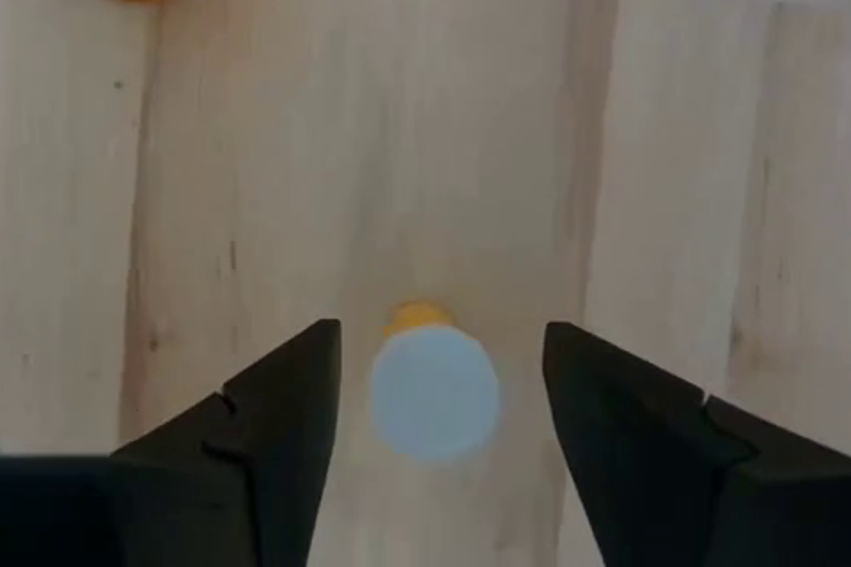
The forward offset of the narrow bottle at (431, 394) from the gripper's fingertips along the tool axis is 0.7 cm.
